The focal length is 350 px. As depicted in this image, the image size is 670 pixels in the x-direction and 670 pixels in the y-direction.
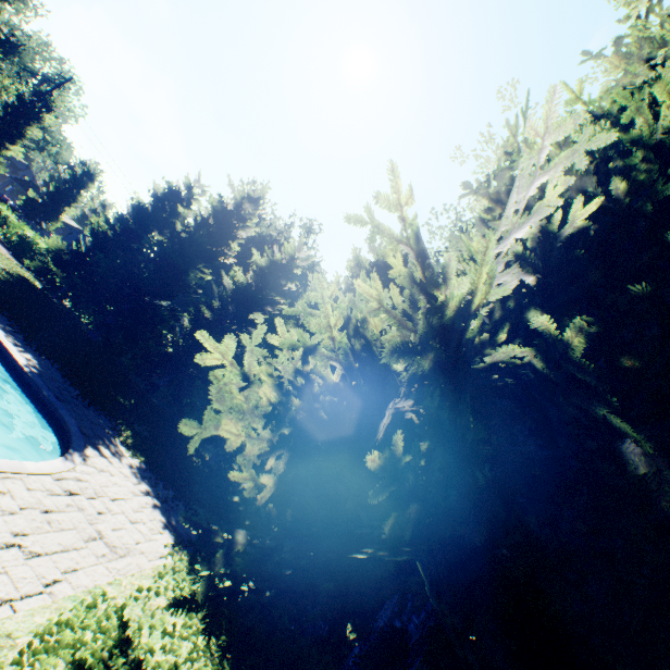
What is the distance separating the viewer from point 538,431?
6327 mm

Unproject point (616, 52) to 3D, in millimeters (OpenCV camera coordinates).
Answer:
(7655, -7689, 9450)

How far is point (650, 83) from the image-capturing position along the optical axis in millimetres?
7033

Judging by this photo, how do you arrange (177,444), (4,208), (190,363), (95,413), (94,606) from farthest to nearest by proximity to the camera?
(4,208)
(190,363)
(177,444)
(95,413)
(94,606)

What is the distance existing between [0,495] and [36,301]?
15.9 m

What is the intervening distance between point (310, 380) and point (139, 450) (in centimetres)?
828

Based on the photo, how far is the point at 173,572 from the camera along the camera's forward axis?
6751 mm

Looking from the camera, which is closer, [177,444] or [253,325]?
[177,444]

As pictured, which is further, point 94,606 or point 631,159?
point 631,159

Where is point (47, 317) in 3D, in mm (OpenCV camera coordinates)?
(-13380, -841, 16184)

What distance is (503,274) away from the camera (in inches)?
220

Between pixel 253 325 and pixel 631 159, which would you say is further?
pixel 253 325

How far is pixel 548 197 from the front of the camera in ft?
15.5

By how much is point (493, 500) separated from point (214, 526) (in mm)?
3379

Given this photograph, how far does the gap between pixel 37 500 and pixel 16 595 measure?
193 centimetres

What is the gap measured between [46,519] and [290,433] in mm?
3924

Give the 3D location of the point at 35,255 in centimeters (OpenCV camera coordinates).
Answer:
(-2170, -580, 2518)

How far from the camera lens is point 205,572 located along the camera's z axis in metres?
6.93

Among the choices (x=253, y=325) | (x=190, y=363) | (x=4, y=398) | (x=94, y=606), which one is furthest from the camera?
(x=253, y=325)

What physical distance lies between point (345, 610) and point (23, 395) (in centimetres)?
980

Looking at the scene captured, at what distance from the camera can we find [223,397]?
5.36m

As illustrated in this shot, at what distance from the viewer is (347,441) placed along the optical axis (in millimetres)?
5353

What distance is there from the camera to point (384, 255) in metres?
5.92
